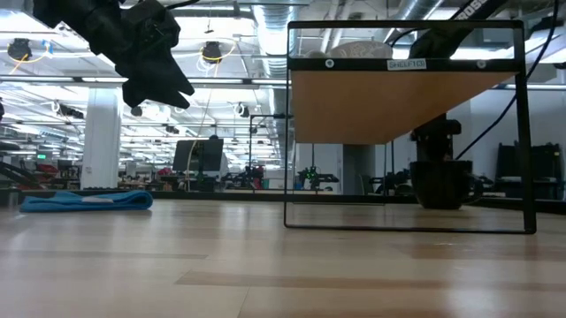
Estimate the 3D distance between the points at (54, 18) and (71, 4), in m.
0.05
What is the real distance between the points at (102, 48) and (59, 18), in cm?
6.9
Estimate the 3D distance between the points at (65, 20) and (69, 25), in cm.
0.6
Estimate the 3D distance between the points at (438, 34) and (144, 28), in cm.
52.9
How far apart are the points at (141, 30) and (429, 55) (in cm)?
51.8
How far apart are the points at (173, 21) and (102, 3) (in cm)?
8.8
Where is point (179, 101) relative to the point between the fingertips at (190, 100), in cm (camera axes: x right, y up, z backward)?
-2.0, 0.1, -1.1
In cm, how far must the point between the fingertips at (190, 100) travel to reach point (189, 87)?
2.4
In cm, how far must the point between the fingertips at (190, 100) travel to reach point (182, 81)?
3.2
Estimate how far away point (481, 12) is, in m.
0.52
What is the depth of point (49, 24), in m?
0.39
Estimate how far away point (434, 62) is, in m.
0.59
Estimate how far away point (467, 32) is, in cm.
55.7
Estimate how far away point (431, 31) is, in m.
0.58
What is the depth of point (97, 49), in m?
0.38
